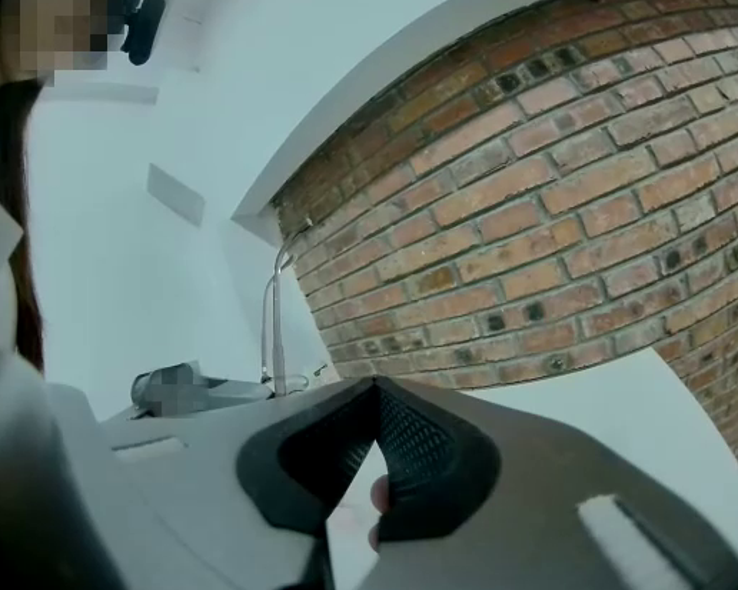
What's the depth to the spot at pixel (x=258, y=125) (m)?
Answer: Approx. 0.404 m.
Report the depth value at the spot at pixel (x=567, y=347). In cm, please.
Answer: Approx. 32.0 cm.
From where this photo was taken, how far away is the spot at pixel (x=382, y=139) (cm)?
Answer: Approx. 41.9 cm.
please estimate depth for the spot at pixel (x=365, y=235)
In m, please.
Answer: Approx. 0.509 m.
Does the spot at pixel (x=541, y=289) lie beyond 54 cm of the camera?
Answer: No.
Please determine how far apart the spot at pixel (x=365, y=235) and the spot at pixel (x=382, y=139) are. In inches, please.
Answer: Approx. 9.1 in.
